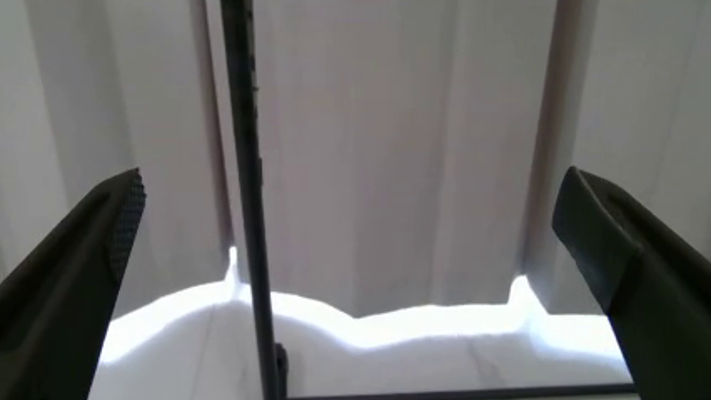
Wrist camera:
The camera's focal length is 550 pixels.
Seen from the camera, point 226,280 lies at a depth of 112.7 centimeters.
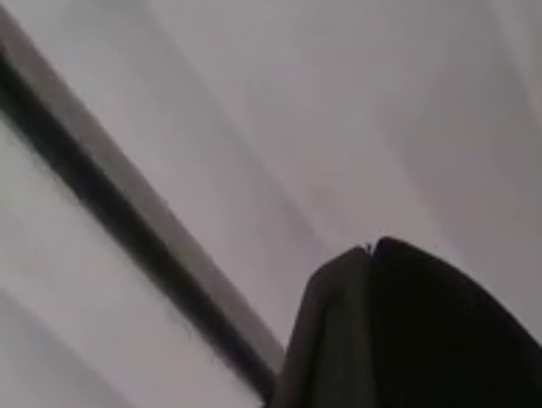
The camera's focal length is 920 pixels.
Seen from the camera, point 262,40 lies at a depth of 84.3 centimeters.
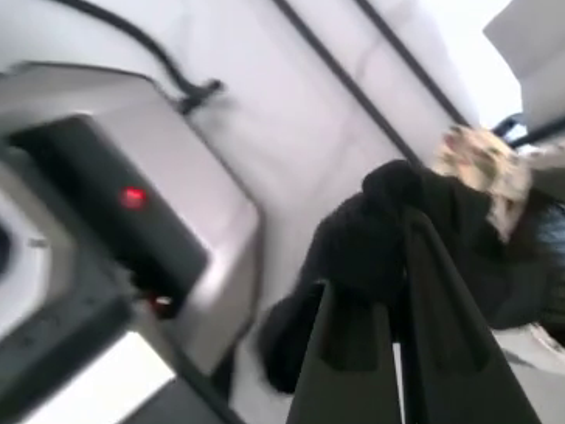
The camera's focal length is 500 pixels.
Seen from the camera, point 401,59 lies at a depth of 106.0 centimeters.
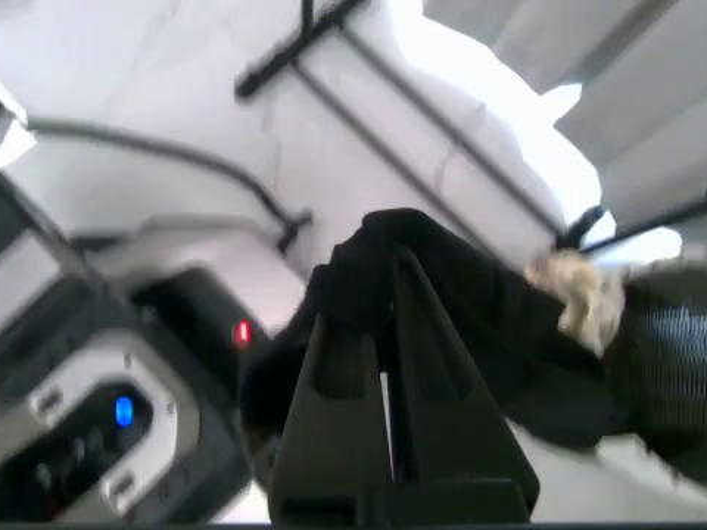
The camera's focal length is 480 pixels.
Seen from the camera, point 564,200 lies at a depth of 107.8 centimeters.
